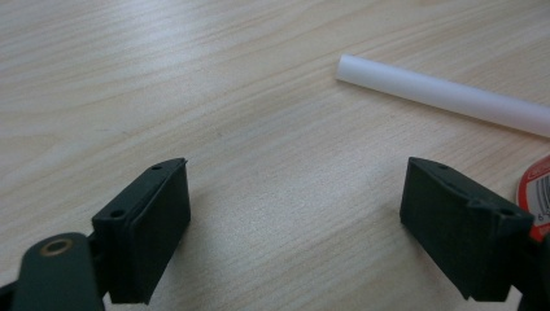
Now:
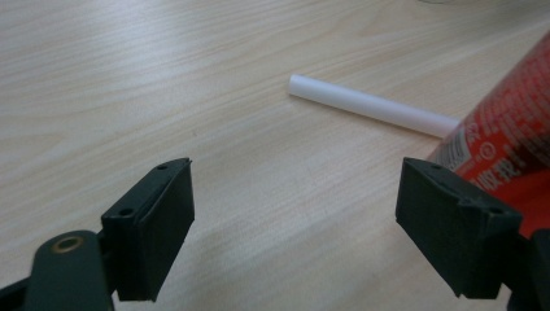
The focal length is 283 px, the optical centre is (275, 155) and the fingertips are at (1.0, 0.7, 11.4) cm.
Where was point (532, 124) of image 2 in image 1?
out of view
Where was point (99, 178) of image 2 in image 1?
[103, 191]
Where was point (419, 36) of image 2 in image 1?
[497, 4]
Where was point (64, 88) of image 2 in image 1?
[61, 77]
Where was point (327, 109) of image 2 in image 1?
[388, 99]
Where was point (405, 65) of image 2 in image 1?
[482, 41]
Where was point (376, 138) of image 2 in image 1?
[454, 137]
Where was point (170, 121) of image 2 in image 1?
[189, 116]
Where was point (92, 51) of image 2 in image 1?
[94, 30]
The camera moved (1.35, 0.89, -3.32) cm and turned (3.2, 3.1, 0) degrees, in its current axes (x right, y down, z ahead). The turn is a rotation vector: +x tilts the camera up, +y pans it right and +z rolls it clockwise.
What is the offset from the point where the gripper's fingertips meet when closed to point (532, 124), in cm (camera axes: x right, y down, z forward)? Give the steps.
Match in image 1: out of view, so can't triangulate
Depth ≈ 7.9 cm
Right of the camera = (x - centre x) × depth / focal length = (532 - 275) × 7.9 / 283 = 7.2 cm
Down from the camera = (y - centre y) × depth / focal length = (124 - 155) × 7.9 / 283 = -0.9 cm
From the fingertips = (right, down, depth) - fingertips = (7.2, -0.9, 7.9) - (1.0, 0.7, 11.4) = (6.2, -1.6, -3.5) cm
Would closing now pinch that exact spot? no
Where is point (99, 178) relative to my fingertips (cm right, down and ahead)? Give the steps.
Match in image 1: (103, 191)
Lens distortion: small
Without the rotation = (103, 191) rotated by (-3.2, -3.1, 0) degrees = (80, 209)
Parallax in y = 209 - 178 = 31 px
Pixels from centre = 209 - 155 = 54 px
Depth = (focal length × move down - pixels from centre × move ahead) / parallax = (283 × 0.89 - 54 × (-3.32)) / 31 = (251.87 - (-179.28)) / 31 = 431.15 / 31 = 13.9 cm
Right of the camera = (x - centre x) × depth / focal length = (99 - 275) × 13.9 / 283 = -8.6 cm
Down from the camera = (y - centre y) × depth / focal length = (178 - 155) × 13.9 / 283 = 1.1 cm
From the fingertips = (right, down, depth) - fingertips = (-8.6, 1.1, 13.9) - (1.0, 0.7, 11.4) = (-9.6, 0.4, 2.5) cm
Would closing now pinch that exact spot? no
